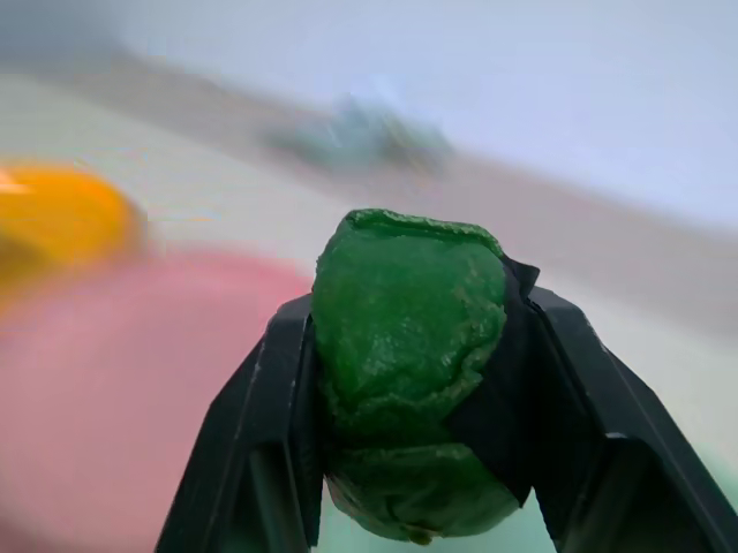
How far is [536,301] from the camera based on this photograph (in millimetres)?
75

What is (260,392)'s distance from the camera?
0.060m

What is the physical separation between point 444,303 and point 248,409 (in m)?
0.030

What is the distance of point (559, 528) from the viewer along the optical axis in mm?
63

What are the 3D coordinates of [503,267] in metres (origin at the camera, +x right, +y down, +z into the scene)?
(0.023, -0.001, 0.074)

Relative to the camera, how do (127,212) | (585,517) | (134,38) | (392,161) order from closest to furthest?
(585,517)
(127,212)
(392,161)
(134,38)

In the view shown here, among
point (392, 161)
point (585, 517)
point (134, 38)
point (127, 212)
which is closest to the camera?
point (585, 517)

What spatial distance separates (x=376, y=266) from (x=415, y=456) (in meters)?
0.028

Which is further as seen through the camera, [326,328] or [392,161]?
[392,161]

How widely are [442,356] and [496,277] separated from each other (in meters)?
0.017

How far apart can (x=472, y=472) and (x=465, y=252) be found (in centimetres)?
3.2

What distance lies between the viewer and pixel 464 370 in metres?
0.063

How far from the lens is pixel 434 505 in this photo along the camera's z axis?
0.067 m

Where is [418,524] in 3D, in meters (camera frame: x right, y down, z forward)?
(0.009, 0.039, 0.071)

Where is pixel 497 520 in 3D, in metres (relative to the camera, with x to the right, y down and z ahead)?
(0.021, 0.039, 0.072)

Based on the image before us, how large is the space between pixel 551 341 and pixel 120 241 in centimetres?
31.0

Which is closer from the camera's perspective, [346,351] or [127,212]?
[346,351]

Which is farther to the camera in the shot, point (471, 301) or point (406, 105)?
point (406, 105)

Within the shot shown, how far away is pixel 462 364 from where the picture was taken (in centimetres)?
6.4

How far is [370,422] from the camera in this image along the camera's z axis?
0.062m

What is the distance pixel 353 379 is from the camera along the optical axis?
2.46 inches

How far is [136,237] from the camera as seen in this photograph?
320 mm

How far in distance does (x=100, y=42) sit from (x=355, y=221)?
3.160ft
